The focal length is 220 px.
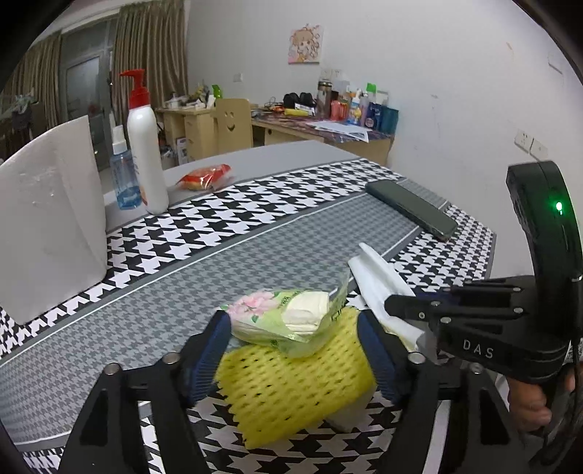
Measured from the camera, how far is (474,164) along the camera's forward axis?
72.2cm

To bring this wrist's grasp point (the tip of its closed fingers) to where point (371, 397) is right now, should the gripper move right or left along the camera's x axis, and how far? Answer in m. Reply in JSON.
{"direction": "right", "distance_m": 0.051}

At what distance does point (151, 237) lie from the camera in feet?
0.742

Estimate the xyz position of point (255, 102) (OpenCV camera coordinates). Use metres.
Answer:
(-0.329, -1.322, 1.623)

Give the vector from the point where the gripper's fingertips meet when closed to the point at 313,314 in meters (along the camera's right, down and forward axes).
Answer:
(0.011, -0.002, -0.011)

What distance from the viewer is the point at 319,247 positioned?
0.773ft

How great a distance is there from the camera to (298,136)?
29.73 inches

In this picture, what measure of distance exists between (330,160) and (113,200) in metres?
0.447

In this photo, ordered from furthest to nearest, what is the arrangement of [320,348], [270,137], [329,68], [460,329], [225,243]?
1. [329,68]
2. [270,137]
3. [225,243]
4. [320,348]
5. [460,329]

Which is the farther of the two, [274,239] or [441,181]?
[441,181]

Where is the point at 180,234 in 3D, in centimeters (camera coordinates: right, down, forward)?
(-13.0, -2.2, 23.5)

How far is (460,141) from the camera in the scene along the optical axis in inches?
28.51

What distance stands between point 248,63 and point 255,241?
2.107 metres

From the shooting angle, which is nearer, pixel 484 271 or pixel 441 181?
pixel 484 271

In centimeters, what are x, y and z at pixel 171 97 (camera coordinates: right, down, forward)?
(-177.5, -228.3, 232.7)

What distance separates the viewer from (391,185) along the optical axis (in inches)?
13.99

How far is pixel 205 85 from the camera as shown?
204.2 centimetres

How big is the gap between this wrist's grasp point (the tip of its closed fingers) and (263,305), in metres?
0.018

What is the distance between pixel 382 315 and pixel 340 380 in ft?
0.237

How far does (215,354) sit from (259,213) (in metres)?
0.213

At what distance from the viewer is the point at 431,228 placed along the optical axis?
0.274 meters

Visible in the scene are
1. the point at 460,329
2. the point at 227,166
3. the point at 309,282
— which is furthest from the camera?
the point at 227,166

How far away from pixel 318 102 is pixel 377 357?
4.222 feet

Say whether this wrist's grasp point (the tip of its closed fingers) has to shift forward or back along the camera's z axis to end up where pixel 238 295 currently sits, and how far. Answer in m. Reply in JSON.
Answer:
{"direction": "forward", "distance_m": 0.050}

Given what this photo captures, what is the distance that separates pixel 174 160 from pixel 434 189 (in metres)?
2.368

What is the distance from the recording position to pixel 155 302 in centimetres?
16.5

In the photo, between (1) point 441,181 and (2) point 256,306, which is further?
(1) point 441,181
